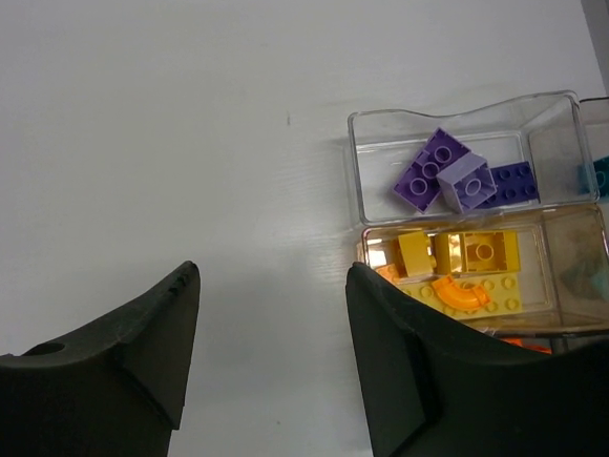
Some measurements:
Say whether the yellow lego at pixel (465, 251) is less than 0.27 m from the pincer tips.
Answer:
Yes
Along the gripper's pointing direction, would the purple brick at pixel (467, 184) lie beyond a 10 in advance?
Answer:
No
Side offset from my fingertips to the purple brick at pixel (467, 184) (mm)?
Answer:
140 mm right
